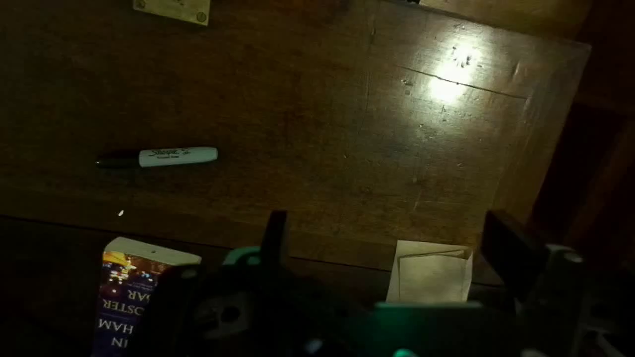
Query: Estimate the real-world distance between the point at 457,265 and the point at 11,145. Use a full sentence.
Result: The straight-line distance between the point at 457,265 and the point at 11,145 is 58.4 centimeters.
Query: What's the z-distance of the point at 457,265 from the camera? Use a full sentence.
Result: In this image, the depth of the point at 457,265 is roughly 51.3 centimeters.
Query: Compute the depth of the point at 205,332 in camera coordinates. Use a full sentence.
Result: The camera is separated from the point at 205,332 by 10.9 centimeters.
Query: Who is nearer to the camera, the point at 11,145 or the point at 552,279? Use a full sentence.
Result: Of the point at 11,145 and the point at 552,279, the camera is closer to the point at 552,279.
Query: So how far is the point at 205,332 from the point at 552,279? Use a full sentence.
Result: A string stretched from the point at 205,332 to the point at 552,279 would measure 10.0 centimeters.
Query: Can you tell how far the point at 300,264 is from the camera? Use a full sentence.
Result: In this image, the depth of the point at 300,264 is roughly 50.3 centimeters.
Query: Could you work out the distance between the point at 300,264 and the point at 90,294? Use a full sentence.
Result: Measured point to point, the point at 300,264 and the point at 90,294 are 29.4 centimeters apart.
